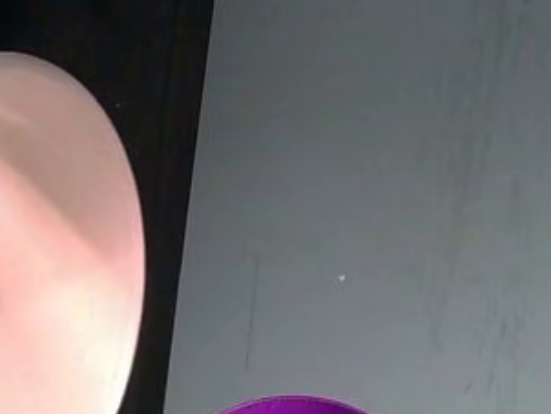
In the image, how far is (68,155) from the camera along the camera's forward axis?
21.7 centimetres

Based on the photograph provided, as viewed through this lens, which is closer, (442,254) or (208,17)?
(208,17)

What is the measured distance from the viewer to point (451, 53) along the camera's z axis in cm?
70.3

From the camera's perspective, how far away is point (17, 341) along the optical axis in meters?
0.238

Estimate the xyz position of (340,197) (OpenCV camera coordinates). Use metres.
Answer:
(0.063, -0.008, 0.721)

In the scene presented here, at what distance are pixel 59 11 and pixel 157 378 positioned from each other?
8.75 inches

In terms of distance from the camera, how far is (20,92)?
185 millimetres

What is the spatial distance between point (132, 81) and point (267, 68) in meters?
0.393

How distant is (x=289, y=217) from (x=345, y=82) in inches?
5.71

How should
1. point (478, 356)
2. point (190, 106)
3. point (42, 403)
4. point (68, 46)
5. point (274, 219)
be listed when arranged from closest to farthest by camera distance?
point (42, 403) < point (68, 46) < point (190, 106) < point (478, 356) < point (274, 219)

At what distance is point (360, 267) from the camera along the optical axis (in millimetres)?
709

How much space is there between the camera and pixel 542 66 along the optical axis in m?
0.679

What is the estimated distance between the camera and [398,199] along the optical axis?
2.312 feet

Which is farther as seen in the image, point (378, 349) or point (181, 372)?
point (181, 372)

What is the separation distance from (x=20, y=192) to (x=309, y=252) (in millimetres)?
510

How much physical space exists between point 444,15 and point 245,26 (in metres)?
0.199

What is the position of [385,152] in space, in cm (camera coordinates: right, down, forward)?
(10.6, -5.2, 71.2)

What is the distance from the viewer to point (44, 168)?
0.727 ft

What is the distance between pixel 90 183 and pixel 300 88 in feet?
1.752

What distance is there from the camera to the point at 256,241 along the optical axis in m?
0.741

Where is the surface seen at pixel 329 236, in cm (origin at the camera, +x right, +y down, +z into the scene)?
(5.3, 3.0, 72.1)

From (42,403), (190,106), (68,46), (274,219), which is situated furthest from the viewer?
(274,219)
